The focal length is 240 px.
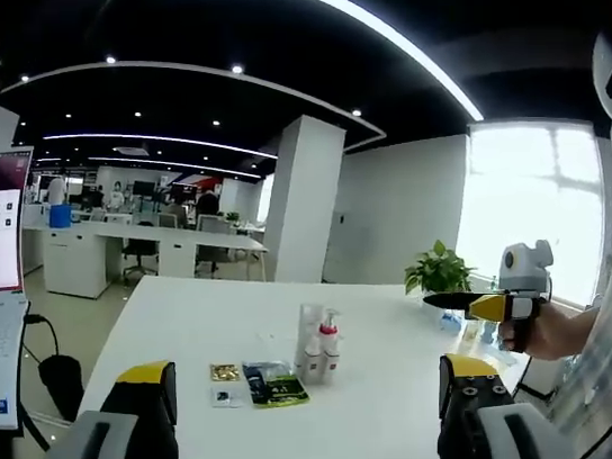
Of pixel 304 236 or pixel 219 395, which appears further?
pixel 304 236

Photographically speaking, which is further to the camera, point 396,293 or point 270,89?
point 270,89

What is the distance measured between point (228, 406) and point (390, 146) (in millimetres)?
3638

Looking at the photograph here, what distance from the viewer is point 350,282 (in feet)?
11.92

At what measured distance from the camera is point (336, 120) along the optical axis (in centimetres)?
334.2

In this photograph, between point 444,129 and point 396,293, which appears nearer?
point 396,293

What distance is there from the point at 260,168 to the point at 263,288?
4933 millimetres

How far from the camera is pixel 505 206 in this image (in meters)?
1.78

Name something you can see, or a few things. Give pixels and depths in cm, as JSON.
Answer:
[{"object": "green packet", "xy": [275, 384], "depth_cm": 42.5}, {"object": "potted plant", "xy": [438, 271], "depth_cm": 101.1}, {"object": "long white table", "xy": [384, 431], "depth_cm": 30.4}]

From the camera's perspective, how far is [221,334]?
0.60 meters

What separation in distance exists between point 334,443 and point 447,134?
10.498ft

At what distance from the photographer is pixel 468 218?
2173mm

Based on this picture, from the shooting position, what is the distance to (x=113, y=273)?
2.28 meters

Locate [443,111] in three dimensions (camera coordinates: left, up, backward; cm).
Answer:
(-175.0, 156.5, -241.8)

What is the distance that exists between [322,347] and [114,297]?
8.916 ft

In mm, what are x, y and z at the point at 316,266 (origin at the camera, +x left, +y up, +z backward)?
(-145, -494, -3196)

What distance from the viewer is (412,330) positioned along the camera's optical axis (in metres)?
0.83

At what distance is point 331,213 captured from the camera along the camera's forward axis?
3.21 metres
